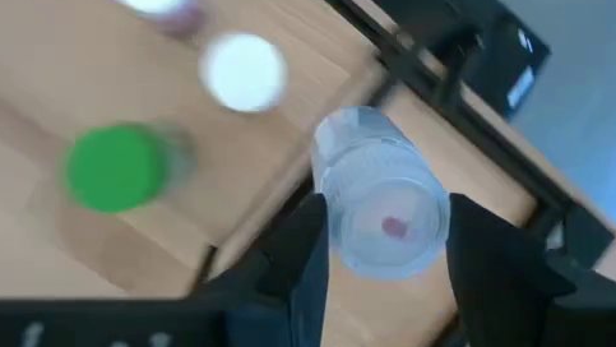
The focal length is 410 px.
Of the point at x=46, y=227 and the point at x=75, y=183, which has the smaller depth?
point at x=75, y=183

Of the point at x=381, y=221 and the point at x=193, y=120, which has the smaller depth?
point at x=381, y=221

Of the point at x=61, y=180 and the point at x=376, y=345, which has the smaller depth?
point at x=61, y=180

